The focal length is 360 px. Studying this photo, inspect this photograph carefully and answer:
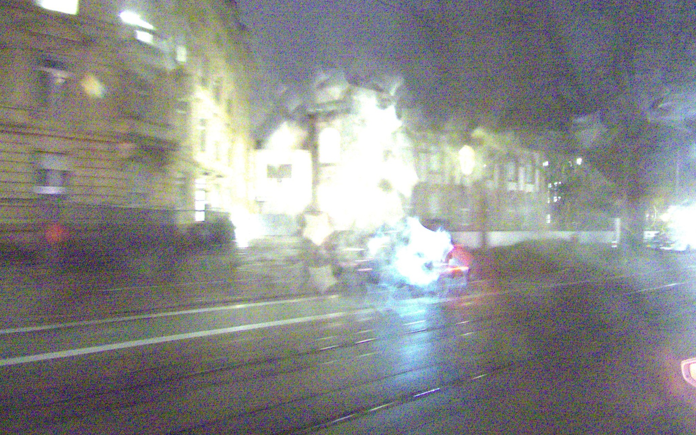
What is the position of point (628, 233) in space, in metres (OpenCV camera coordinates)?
(15.02, 0.85, 19.11)

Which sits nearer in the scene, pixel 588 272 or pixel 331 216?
pixel 588 272

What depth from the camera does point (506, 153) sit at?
2940 cm

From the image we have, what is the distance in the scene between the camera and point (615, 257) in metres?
16.0

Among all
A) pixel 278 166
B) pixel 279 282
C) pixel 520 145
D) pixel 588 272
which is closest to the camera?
pixel 279 282

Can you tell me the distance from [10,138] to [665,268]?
23.8 m

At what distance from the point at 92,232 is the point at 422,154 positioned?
19.3 m

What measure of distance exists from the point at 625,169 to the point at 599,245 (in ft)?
13.9

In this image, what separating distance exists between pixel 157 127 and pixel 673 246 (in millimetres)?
27658

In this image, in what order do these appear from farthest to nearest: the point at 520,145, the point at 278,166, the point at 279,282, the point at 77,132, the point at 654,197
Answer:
the point at 654,197, the point at 278,166, the point at 520,145, the point at 77,132, the point at 279,282

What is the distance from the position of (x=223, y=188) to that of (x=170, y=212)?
1040 centimetres

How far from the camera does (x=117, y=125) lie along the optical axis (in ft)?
51.6

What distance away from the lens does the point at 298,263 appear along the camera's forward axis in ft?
39.0

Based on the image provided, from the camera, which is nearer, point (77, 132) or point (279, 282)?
point (279, 282)

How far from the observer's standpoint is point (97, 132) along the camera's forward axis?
15199mm

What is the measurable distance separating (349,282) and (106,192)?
12284mm

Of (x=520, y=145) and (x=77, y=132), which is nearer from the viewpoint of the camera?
(x=77, y=132)

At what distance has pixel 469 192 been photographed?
1080 inches

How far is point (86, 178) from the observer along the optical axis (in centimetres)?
1514

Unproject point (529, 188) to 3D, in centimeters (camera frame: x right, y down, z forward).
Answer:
(1578, -242, 3103)

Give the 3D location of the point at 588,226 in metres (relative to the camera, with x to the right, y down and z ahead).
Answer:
(16.47, 0.64, 24.44)

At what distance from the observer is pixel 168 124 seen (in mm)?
16838

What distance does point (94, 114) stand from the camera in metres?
15.3
